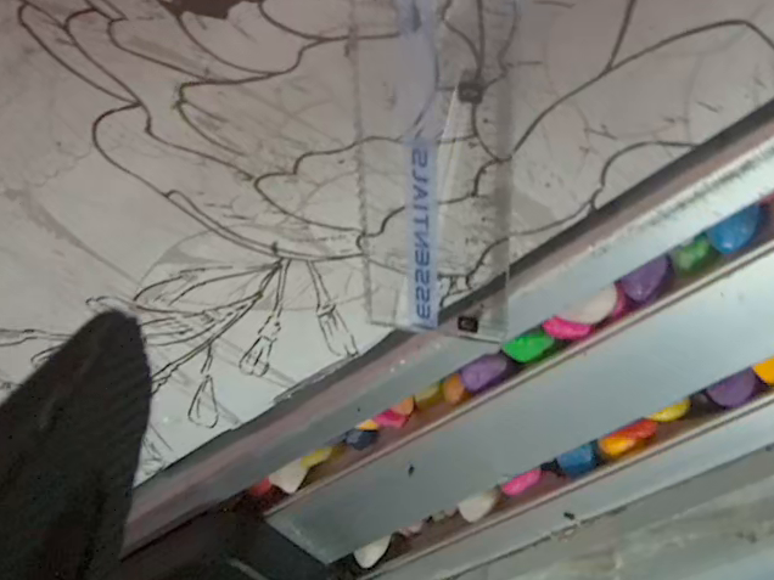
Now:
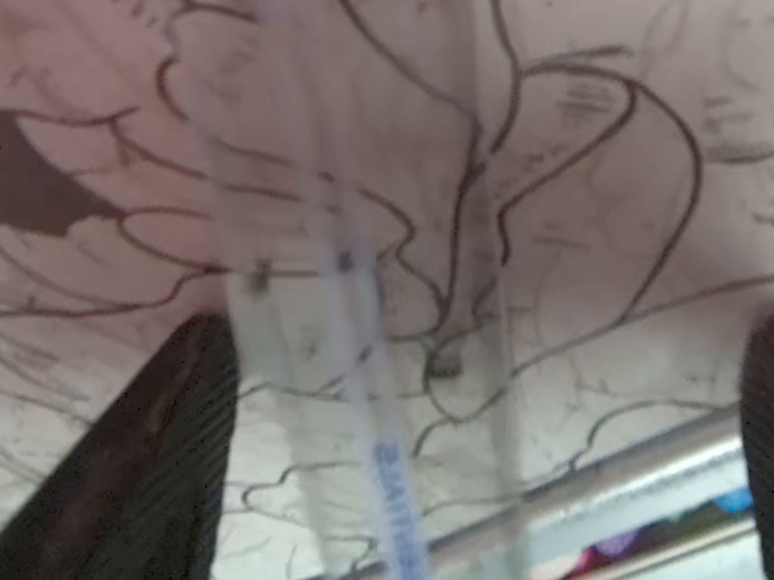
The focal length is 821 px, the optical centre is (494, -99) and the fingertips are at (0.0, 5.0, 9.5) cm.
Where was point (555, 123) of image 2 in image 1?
out of view
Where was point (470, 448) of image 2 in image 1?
[513, 184]
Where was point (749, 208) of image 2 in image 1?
out of view
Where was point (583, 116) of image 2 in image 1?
out of view
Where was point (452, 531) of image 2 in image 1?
[512, 263]
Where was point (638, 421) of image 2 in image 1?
[636, 161]
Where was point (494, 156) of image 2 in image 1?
out of view
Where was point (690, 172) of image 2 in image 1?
out of view
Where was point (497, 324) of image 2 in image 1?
[518, 73]
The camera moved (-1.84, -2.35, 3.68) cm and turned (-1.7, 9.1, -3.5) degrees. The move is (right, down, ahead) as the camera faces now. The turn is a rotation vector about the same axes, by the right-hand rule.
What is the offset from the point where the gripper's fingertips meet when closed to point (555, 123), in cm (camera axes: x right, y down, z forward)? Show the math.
In image 1: out of view, so can't triangulate
Depth ≈ 8.0 cm
Right of the camera ≈ 0.6 cm
Down from the camera ≈ 2.0 cm
Offset = (right, down, depth) - fingertips = (0.6, 2.0, 8.0) - (0.0, 5.0, 9.5) = (0.6, -3.0, -1.5) cm
Is that point where the fingertips would close? no
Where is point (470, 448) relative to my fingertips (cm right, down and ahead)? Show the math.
In image 1: (513, 184)
Lens distortion: small
With the camera's turn undone = (513, 184) rotated by (1.7, -9.1, 3.5) degrees = (366, 156)
Parallax in y = 156 - 448 = -292 px
Pixels from centre = 156 - (-99) = 255 px
Depth = (focal length * move down - pixels from centre * move ahead) / parallax = (821 * (-2.35) - 255 * 3.68) / (-292) = (-1929.35 - 938.4) / (-292) = -2867.75 / (-292) = 9.8 cm
Right of the camera ≈ -0.3 cm
Down from the camera ≈ 6.1 cm
Offset = (right, down, depth) - fingertips = (-0.3, 6.1, 9.8) - (0.0, 5.0, 9.5) = (-0.3, 1.1, 0.3) cm
Is that point where the fingertips would close? maybe
